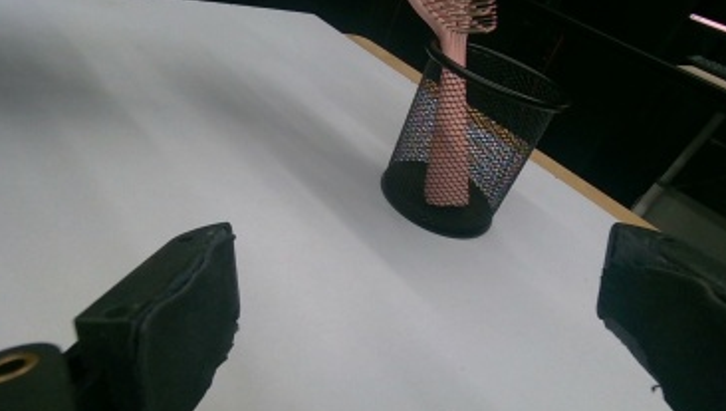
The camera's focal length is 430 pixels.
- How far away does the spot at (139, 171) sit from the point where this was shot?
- The spot at (139, 171) appears at a camera distance of 23.4 centimetres.
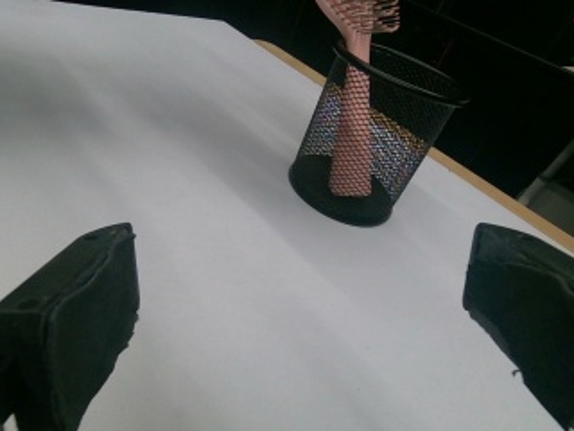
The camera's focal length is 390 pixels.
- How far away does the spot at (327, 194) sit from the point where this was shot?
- The spot at (327, 194) appears at a camera distance of 26.5 centimetres.
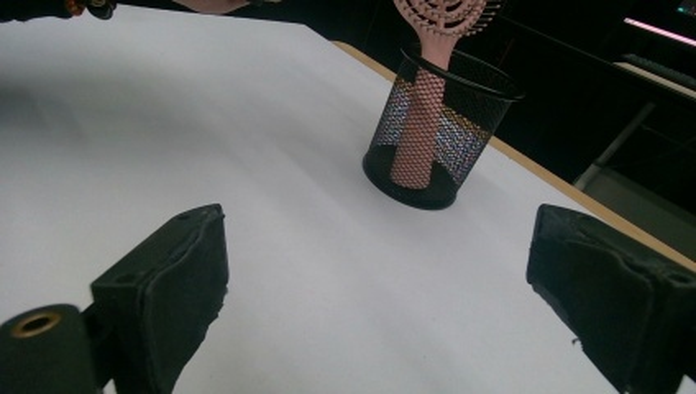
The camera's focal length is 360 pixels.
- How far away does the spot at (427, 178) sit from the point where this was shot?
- The spot at (427, 178) appears at a camera distance of 26.2 centimetres.
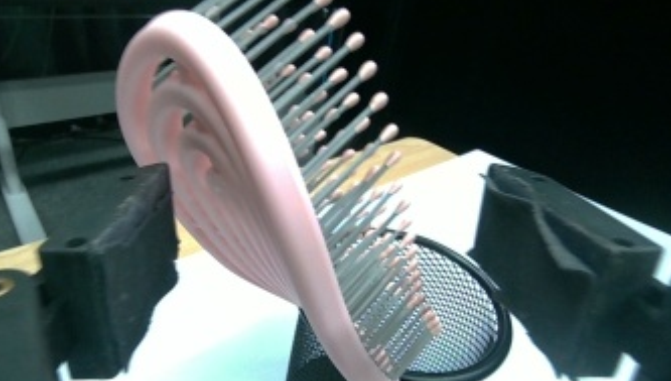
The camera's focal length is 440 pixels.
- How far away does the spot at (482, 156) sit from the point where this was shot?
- The spot at (482, 156) appears at a camera distance of 59.3 centimetres.
